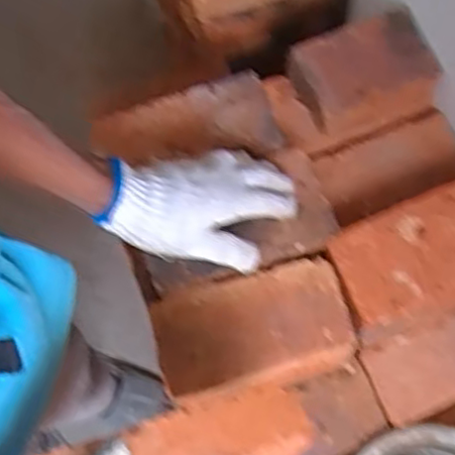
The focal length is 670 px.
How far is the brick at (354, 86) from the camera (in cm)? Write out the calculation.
Endpoints: (300, 102), (430, 48)
Physical size ≈ 15.7 cm
Apparent size = √((430 − 300)² + (102 − 48)²) = 141 px
Depth = focal length × physical size ÷ apparent size = 670 × 15.7 ÷ 141 = 74.6 cm
